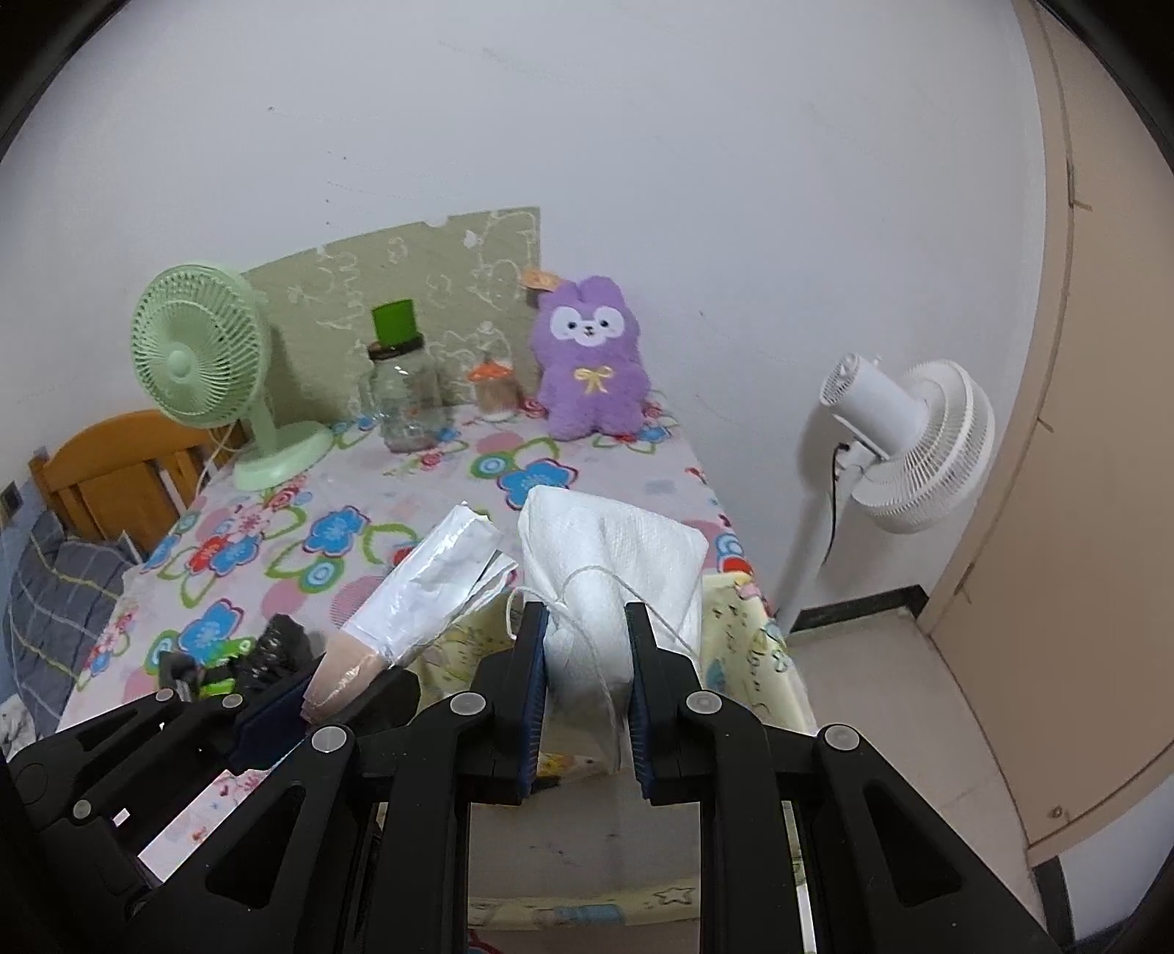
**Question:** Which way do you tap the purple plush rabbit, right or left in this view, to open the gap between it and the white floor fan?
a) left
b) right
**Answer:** a

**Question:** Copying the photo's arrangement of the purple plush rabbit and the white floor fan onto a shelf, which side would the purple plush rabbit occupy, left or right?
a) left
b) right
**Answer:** a

